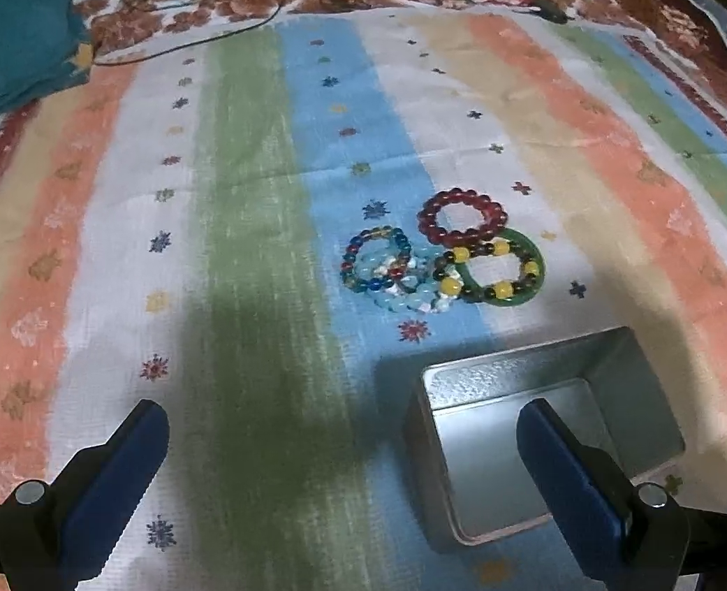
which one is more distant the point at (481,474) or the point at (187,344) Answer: the point at (187,344)
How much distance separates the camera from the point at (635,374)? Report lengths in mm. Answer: 222mm
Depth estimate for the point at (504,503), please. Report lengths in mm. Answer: 229mm
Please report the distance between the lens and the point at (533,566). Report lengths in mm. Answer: 196mm
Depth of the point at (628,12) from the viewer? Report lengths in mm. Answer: 721mm
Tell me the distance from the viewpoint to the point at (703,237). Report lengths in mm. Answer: 363mm
